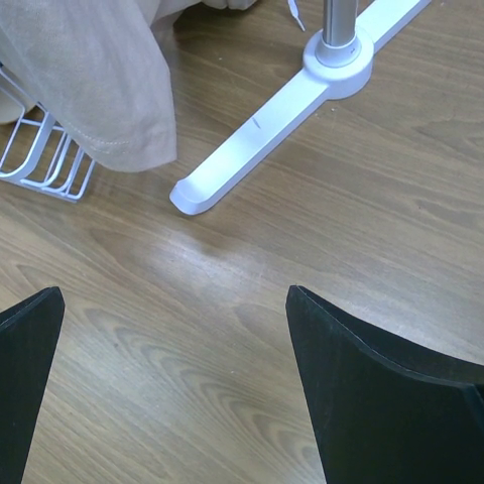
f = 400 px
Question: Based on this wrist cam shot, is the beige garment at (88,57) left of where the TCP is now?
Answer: yes

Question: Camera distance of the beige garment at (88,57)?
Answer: 17.3 centimetres

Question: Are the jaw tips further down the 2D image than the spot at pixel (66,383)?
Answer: no

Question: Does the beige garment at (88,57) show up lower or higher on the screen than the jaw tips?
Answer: higher

